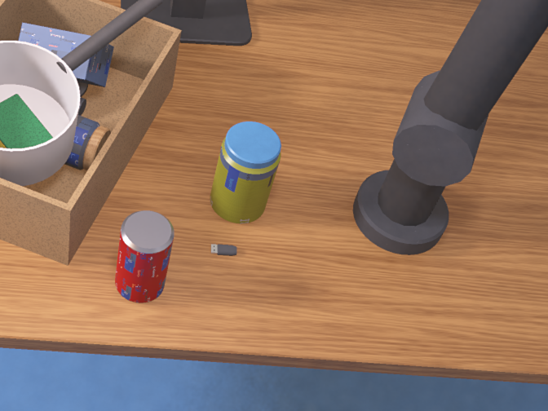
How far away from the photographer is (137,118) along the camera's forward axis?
1303 mm

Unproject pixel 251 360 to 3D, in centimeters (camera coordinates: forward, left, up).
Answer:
(120.7, 2.9, -20.2)

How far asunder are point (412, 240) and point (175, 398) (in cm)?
79.8

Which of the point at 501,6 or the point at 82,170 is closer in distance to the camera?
the point at 501,6

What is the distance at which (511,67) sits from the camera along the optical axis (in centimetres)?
109.4

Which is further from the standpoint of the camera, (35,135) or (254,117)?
(254,117)

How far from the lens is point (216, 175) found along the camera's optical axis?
4.206 feet

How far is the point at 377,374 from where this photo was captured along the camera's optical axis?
2.049m

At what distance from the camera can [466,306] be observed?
51.65 inches

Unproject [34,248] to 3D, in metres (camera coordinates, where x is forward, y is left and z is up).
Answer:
(1.215, 0.317, -0.057)

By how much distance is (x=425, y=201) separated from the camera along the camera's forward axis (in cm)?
129.3

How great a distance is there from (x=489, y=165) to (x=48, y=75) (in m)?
0.708

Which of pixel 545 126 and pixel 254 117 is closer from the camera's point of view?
pixel 254 117

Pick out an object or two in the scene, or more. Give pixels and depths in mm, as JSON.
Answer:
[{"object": "plug", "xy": [223, 249], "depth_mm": 1277}, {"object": "sponge", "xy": [14, 125], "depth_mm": 1210}, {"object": "can", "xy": [143, 256], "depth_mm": 1121}]

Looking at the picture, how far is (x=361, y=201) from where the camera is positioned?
1347mm

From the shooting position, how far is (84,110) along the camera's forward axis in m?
1.394

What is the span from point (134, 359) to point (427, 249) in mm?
838

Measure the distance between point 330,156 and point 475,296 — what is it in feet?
1.013
